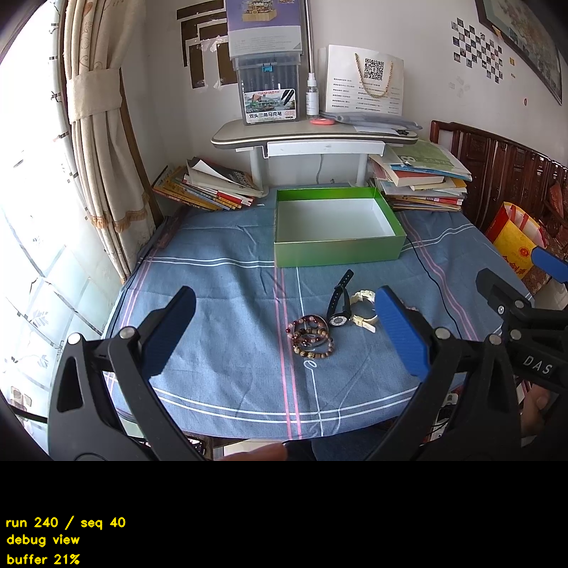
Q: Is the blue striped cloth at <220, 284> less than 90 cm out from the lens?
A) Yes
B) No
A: A)
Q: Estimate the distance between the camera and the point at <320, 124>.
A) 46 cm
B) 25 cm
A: A)
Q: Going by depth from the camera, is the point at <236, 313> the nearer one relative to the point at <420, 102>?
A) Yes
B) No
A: A)
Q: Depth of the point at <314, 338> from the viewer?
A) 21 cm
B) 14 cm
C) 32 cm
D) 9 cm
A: C)
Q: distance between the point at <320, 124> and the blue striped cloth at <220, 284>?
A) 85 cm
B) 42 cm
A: B)
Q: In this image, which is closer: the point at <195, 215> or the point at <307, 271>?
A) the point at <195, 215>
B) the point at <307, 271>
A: B)
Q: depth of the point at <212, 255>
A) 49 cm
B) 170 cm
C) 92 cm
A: A)
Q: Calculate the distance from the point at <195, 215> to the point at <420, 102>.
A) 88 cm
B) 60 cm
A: A)
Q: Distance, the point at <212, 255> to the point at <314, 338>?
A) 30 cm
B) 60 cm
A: A)
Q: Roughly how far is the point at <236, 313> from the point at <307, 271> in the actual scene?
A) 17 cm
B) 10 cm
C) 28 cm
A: A)
